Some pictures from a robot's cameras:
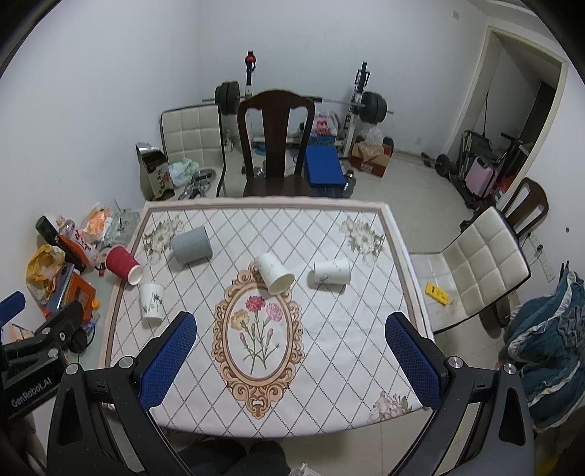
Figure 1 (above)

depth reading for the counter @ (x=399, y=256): 663mm.
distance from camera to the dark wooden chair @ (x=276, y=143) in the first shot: 1198mm.
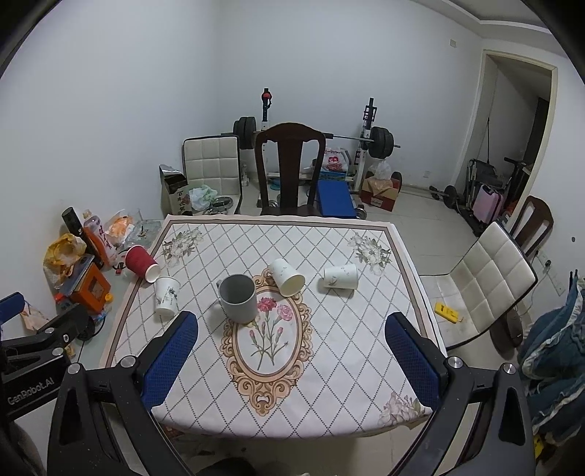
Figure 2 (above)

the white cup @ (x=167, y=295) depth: 508mm.
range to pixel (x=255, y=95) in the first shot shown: 984mm.
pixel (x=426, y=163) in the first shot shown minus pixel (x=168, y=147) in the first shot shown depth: 1282mm.
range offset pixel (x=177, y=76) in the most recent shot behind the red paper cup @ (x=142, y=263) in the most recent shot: 422mm.
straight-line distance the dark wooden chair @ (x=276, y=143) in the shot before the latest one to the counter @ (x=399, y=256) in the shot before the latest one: 931mm.
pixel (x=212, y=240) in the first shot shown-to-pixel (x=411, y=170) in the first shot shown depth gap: 1724mm.
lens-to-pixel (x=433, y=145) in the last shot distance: 2200mm.
